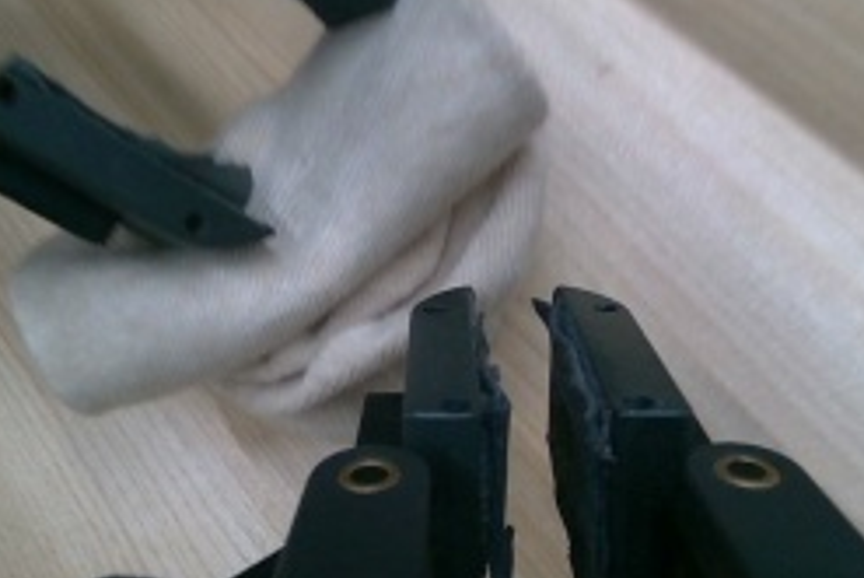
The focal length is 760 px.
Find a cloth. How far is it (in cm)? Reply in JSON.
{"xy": [397, 197], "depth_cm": 11.0}
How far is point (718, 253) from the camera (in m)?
0.137
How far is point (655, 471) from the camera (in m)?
0.069
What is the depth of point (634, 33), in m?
0.152
